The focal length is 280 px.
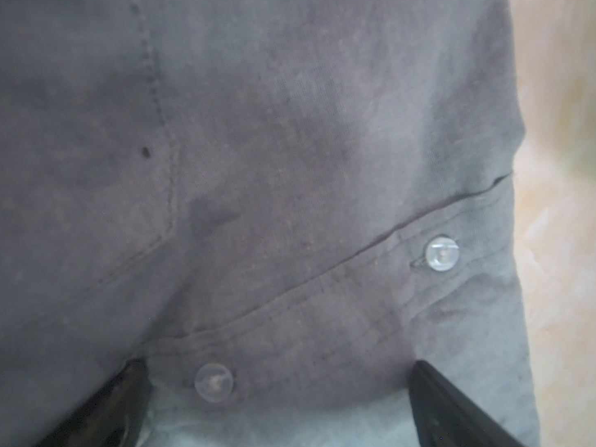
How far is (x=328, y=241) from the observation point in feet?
0.292

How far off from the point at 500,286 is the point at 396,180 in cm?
6.2

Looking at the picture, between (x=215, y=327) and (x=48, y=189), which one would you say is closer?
(x=48, y=189)

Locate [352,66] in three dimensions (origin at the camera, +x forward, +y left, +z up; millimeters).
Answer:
(81, -15, 43)

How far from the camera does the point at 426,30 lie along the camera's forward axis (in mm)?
89

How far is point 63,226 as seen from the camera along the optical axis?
0.201ft

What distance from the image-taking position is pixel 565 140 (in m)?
0.174

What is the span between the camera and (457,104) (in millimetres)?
99

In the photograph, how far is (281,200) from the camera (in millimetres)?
83

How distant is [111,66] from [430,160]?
0.324 ft

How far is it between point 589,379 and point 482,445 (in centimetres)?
30.3

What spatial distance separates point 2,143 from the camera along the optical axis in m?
0.055

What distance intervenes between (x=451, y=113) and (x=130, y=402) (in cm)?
13.5

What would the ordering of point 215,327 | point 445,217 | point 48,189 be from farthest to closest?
point 445,217, point 215,327, point 48,189

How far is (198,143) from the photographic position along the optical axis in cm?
7.2

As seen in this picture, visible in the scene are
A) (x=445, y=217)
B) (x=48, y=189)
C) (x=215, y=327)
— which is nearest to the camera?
(x=48, y=189)

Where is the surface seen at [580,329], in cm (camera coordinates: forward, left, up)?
(23.6, -22.0, -7.7)

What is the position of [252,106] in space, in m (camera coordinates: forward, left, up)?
(0.075, 0.013, 0.030)

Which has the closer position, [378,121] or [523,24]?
[378,121]

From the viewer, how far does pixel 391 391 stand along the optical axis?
0.312 ft

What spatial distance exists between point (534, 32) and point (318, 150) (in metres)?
0.142

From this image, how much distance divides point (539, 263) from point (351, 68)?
19.0 cm

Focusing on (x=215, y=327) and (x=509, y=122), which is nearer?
(x=215, y=327)
